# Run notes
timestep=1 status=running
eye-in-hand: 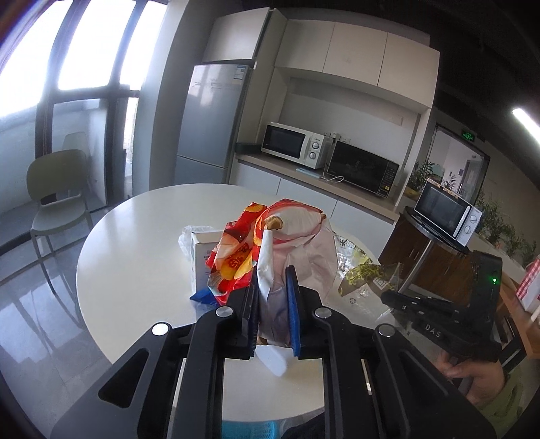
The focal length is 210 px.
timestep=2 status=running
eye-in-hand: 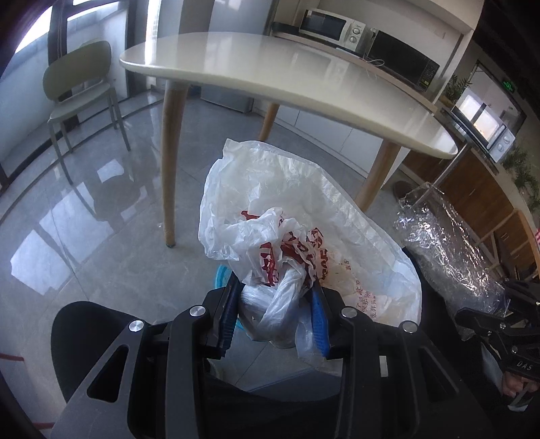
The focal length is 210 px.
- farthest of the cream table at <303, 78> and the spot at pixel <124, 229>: the spot at pixel <124, 229>
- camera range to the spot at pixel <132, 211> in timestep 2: 0.8 meters
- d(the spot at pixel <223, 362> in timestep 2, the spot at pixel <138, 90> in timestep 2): 2.3 meters
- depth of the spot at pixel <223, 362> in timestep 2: 0.6 meters
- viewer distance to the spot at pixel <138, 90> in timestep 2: 1.4 meters
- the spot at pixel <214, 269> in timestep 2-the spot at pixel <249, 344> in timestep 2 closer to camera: the spot at pixel <249, 344> in timestep 2
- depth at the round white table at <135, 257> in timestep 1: 0.3 meters
